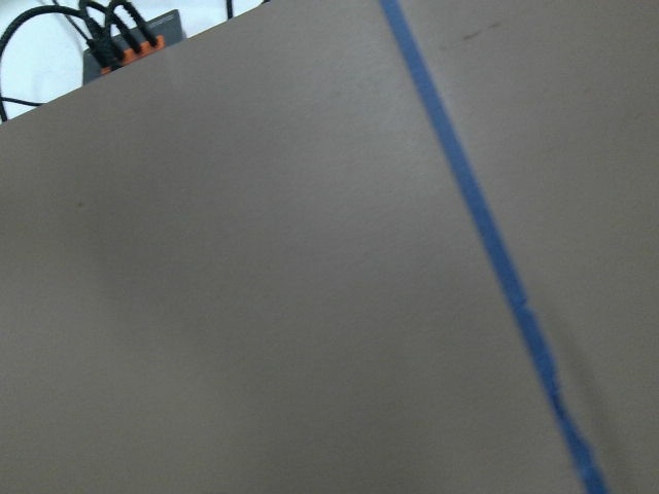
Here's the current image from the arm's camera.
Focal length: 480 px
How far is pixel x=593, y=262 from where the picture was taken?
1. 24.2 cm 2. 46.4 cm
1
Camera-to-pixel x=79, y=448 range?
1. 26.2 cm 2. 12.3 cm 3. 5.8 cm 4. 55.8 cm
1
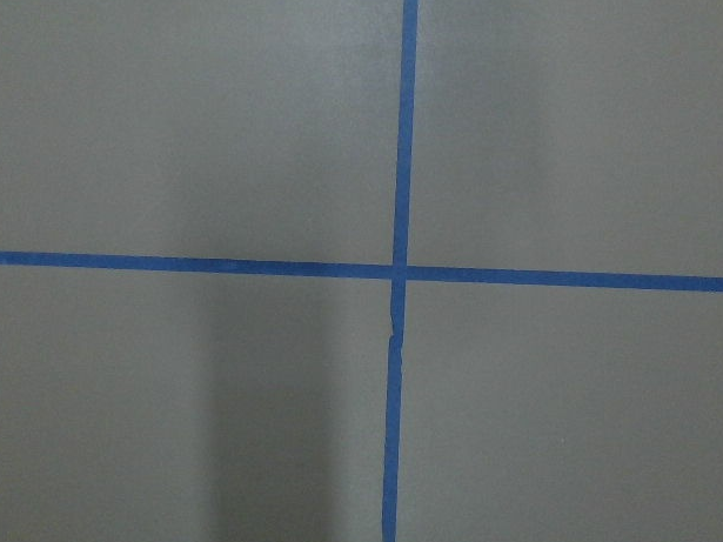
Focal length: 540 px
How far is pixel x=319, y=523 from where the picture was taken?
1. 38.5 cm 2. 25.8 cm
1
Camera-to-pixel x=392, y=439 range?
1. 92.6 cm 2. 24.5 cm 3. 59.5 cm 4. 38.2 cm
4
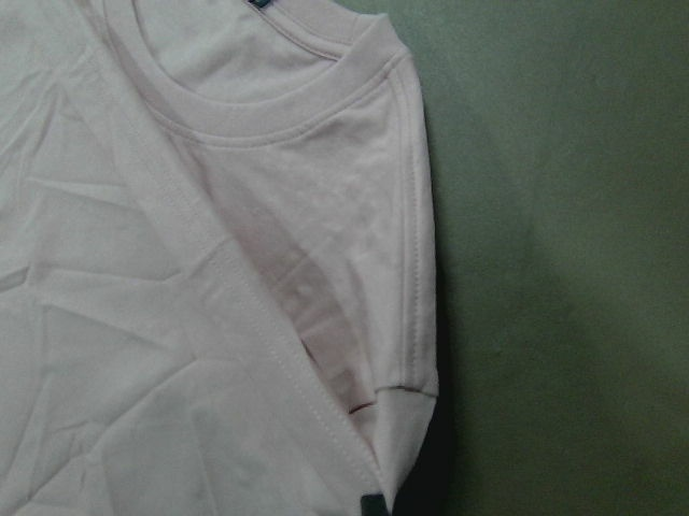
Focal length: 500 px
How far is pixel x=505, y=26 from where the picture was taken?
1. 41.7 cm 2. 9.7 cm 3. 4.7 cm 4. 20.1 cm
4
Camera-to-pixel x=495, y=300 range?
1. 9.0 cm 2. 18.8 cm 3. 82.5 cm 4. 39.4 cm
2
